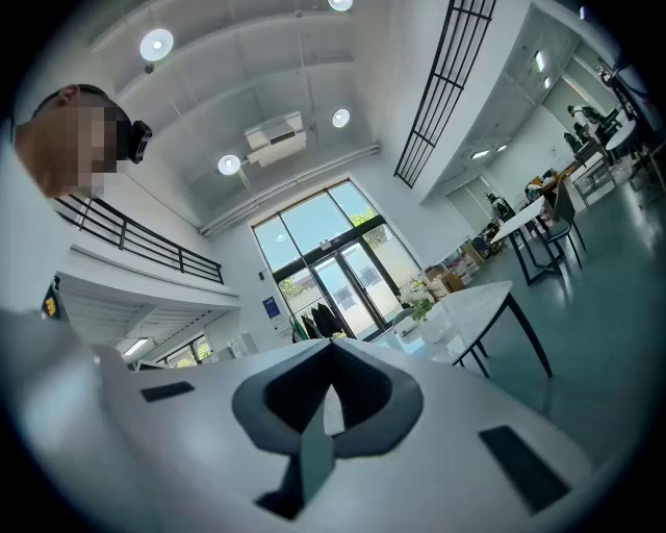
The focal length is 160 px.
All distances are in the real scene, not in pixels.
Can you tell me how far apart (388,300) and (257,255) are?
12.065 feet

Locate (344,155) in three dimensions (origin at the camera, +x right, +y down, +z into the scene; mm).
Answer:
(392, -3413, 4455)

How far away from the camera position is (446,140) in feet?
8.09

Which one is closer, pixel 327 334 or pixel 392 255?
pixel 327 334

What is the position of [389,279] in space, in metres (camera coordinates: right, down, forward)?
(1.512, 0.452, 4.021)

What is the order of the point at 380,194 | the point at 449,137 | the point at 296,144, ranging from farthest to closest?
1. the point at 380,194
2. the point at 296,144
3. the point at 449,137

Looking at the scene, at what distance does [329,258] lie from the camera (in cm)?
427.9

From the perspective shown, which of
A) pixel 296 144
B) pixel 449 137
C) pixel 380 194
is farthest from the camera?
pixel 380 194

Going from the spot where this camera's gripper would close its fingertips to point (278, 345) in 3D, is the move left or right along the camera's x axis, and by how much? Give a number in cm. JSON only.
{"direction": "left", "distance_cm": 126.6}

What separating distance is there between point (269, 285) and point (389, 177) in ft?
16.41

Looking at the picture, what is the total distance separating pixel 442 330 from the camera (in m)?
0.72

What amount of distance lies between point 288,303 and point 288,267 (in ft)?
3.19

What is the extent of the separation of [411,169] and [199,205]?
264.21 inches

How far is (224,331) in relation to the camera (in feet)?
11.19

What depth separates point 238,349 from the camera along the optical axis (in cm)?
301.0

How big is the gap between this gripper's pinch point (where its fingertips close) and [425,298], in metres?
0.79

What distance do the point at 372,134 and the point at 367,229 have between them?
11.459ft

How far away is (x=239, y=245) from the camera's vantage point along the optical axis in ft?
13.54

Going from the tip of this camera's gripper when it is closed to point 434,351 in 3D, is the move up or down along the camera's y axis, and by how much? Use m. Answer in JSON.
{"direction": "down", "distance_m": 0.363}

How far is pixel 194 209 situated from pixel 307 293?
4296 mm

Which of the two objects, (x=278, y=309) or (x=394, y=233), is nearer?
(x=278, y=309)

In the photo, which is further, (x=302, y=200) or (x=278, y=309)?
(x=302, y=200)

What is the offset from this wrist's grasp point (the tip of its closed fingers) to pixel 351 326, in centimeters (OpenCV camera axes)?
(46.8, 154.1, 363.9)

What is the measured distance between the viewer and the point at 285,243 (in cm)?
441.8

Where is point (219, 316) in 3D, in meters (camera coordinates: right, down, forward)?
(-3.011, 1.447, 3.522)

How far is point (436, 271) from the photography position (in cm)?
343.4

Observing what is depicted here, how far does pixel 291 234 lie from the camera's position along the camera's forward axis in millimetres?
4518
